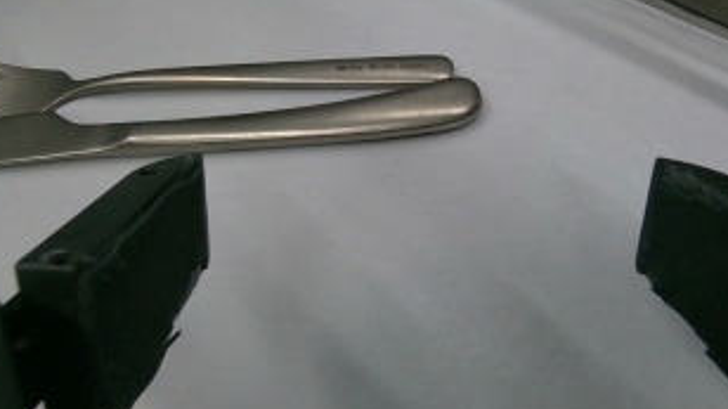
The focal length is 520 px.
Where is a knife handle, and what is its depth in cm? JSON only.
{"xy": [429, 109], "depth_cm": 15.4}
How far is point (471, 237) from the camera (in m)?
0.132
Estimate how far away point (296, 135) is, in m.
0.153
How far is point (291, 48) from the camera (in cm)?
18.1
